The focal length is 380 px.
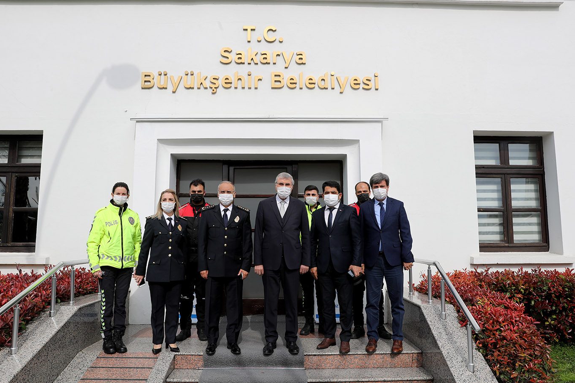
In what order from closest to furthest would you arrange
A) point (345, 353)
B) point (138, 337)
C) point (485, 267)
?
point (345, 353)
point (138, 337)
point (485, 267)

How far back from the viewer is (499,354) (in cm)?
420

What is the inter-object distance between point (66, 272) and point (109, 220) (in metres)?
1.75

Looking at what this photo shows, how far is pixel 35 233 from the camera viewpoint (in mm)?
6932

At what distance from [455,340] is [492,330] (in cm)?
43

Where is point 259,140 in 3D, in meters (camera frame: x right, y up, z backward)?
(-0.50, 0.91, -6.76)

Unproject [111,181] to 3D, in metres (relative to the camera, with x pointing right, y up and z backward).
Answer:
(-3.06, 0.17, -6.60)

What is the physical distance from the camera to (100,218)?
4831 millimetres

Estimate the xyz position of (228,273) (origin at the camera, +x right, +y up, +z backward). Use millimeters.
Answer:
(-735, -1021, -4699)

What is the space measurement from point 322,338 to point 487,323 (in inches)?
81.8

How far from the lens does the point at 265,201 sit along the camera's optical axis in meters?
4.88

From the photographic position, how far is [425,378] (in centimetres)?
443

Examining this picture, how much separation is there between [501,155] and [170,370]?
22.1 ft

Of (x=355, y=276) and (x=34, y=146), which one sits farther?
(x=34, y=146)

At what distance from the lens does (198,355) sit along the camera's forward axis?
4633 mm

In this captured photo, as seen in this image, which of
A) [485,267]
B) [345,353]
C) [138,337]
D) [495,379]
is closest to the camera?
[495,379]

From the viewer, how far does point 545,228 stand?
7191 millimetres

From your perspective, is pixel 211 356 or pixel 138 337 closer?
pixel 211 356

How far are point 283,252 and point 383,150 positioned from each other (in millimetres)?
3110

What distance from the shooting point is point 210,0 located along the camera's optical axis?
7006 millimetres

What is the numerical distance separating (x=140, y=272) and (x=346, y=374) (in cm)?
280

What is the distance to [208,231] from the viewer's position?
480 centimetres
